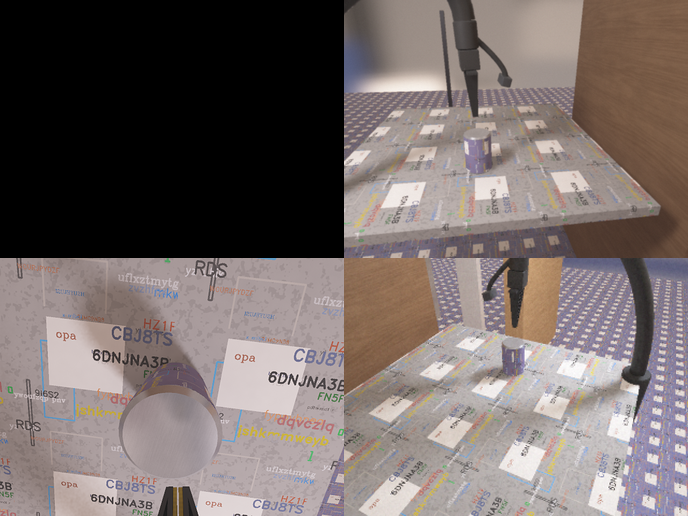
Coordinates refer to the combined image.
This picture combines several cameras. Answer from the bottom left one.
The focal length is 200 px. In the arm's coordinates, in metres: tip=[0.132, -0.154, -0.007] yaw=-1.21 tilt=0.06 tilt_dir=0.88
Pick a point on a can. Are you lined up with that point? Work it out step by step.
Can: at (171, 424)
Spot straight below the gripper: (179, 442)
Error right in the image ≈ -0.005 m
Error up in the image ≈ 0.014 m
Image right, in the arm's axes = (cos(yaw), sin(yaw)) = (cos(-1.21), sin(-1.21)) = (0.353, -0.936)
Image up, in the arm's axes = (-sin(yaw), cos(yaw)) = (0.936, 0.353)
Move = error right × image right + error up × image up = -0.005 × (0.353, -0.936) + 0.014 × (0.936, 0.353) = (0.011, 0.010) m
New position = tip + move = (0.132, -0.154) + (0.011, 0.010) = (0.143, -0.144) m
Distance to move = √(0.011² + 0.010²) = 0.015 m
Lined up (within 0.02 m)? 0.015 < 0.02, so yes
